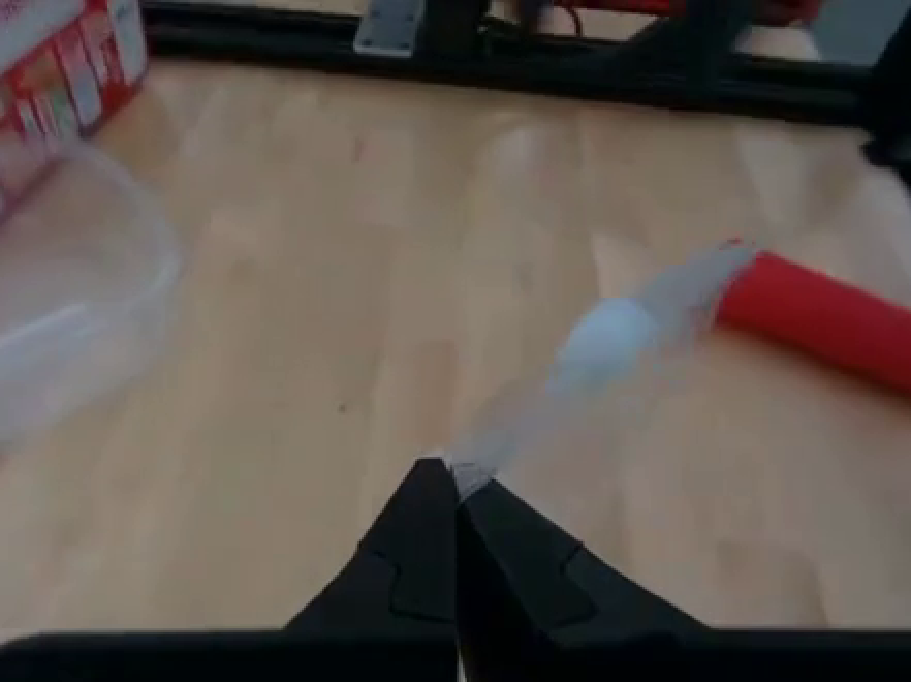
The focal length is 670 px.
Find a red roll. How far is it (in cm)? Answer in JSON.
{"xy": [786, 302], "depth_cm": 37.4}
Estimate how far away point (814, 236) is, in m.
0.462
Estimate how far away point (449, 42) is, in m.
0.549
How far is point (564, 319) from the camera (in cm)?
40.0
